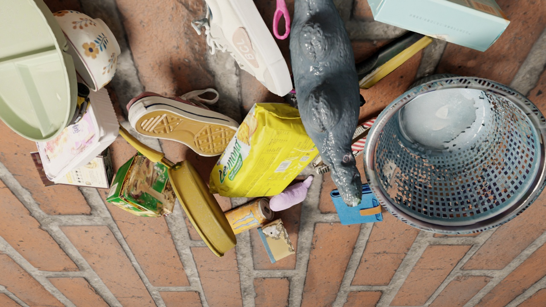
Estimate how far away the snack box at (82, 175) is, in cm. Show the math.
Edge pixels: (38, 172), (113, 167)
True size ≈ 14.9 cm
Size in the image = √((113 − 38)² + (172 − 167)²) = 75 px
Focal length ≈ 390 px
Depth = focal length × true size / size in the image = 390 × 14.9 / 75 = 77.5 cm
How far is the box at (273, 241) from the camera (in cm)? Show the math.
Edge pixels: (269, 222), (284, 257)
True size ≈ 9.0 cm
Size in the image = √((284 − 269)² + (257 − 222)²) = 38 px
Depth = focal length × true size / size in the image = 390 × 9.0 / 38 = 92.4 cm
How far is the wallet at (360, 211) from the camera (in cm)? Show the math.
Edge pixels: (336, 209), (378, 202)
True size ≈ 10.2 cm
Size in the image = √((378 − 336)² + (209 − 202)²) = 43 px
Depth = focal length × true size / size in the image = 390 × 10.2 / 43 = 92.5 cm
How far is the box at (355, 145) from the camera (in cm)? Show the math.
Edge pixels: (312, 166), (376, 117)
True size ≈ 14.7 cm
Size in the image = √((376 − 312)² + (166 − 117)²) = 81 px
Depth = focal length × true size / size in the image = 390 × 14.7 / 81 = 70.8 cm
